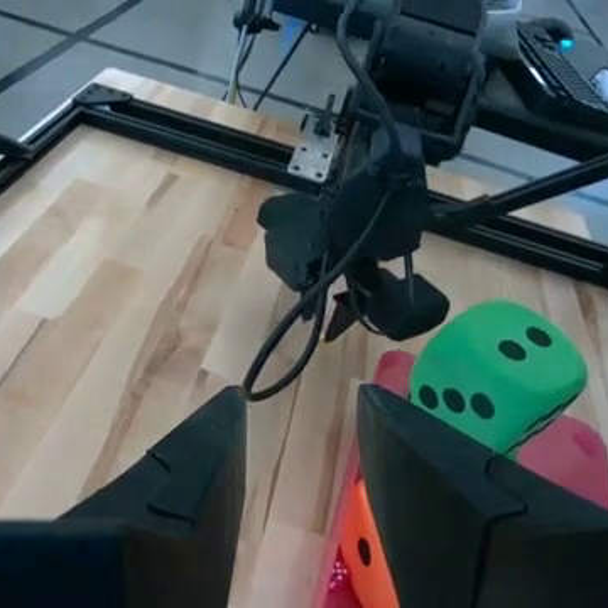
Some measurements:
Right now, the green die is 23.6 cm from the gripper tips.
